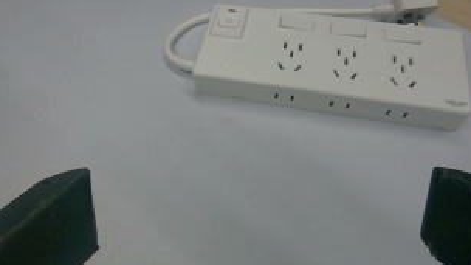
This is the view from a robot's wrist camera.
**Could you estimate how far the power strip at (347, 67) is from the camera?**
I'd say 0.265 meters.

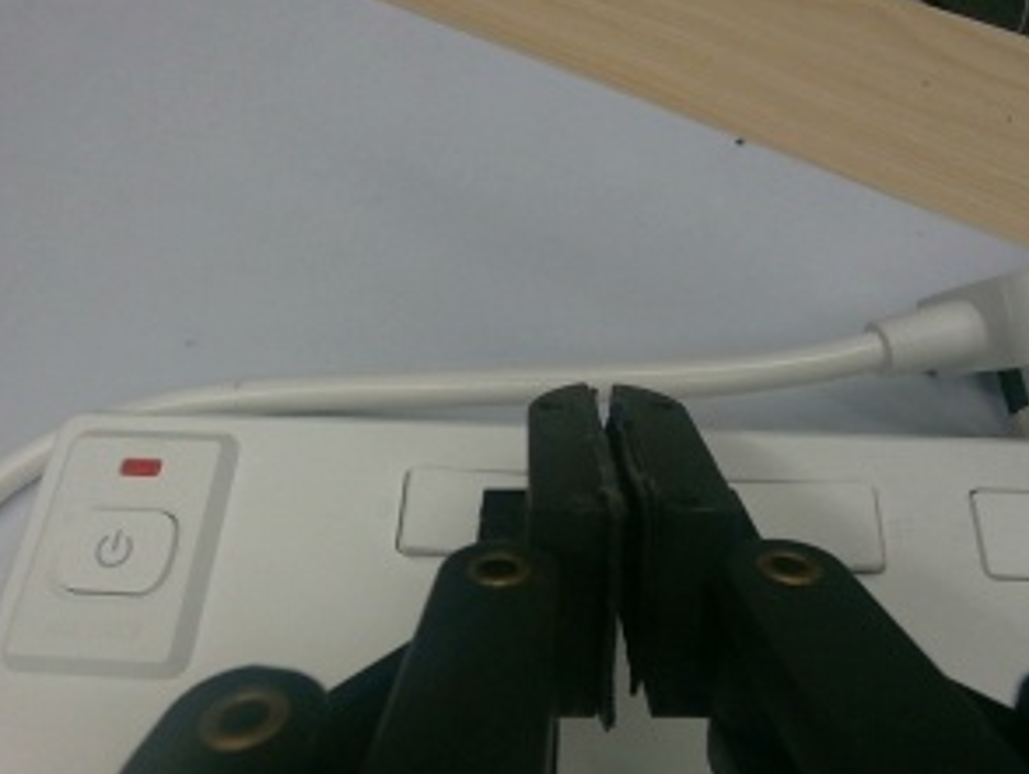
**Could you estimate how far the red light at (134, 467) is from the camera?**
I'd say 0.123 meters.

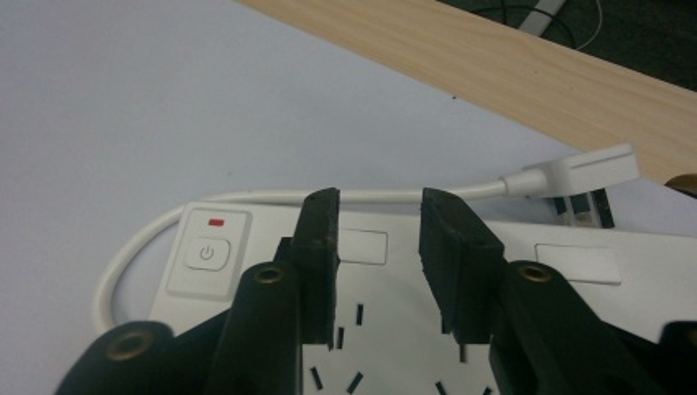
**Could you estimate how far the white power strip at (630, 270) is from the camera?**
I'd say 0.133 meters.

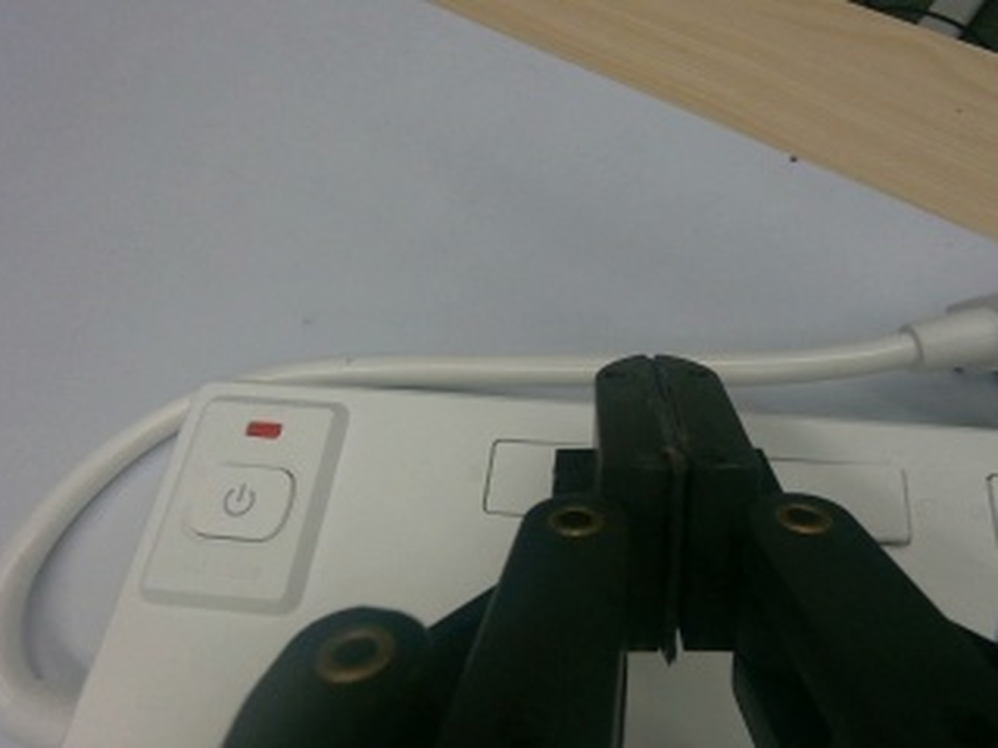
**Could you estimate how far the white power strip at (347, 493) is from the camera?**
I'd say 0.122 meters.

